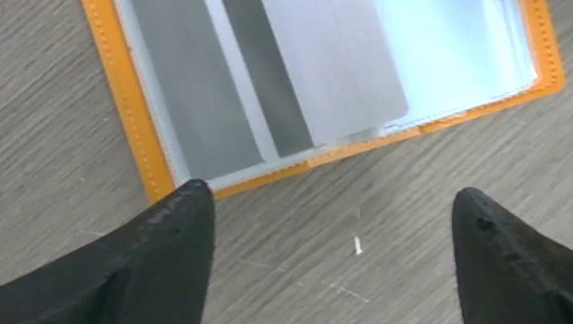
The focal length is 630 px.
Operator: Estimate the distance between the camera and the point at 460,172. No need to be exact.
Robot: 9 inches.
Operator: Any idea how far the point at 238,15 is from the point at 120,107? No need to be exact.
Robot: 2 inches.
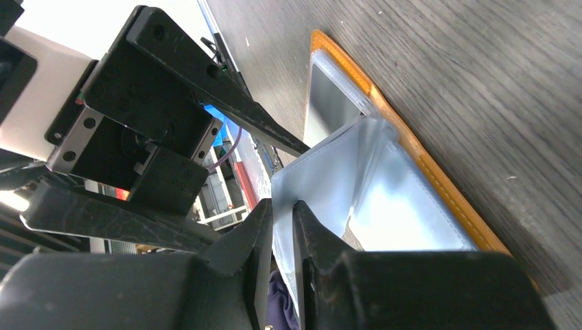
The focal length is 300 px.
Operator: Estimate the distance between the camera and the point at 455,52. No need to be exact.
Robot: 4 inches.
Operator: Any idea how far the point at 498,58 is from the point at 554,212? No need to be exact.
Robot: 2 inches.
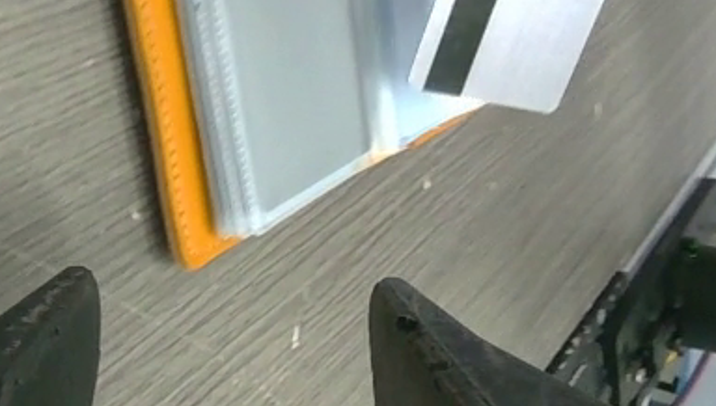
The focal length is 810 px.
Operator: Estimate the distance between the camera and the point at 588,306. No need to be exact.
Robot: 17 inches.
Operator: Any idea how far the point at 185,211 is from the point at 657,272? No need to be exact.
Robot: 15 inches.
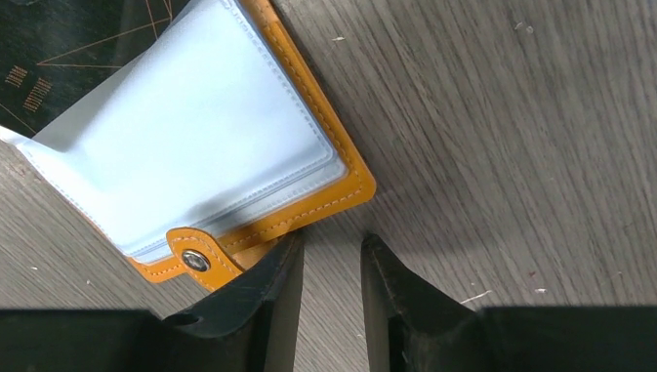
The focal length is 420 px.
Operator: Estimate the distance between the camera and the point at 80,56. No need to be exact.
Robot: 4 inches.
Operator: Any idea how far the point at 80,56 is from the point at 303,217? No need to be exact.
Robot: 3 inches.
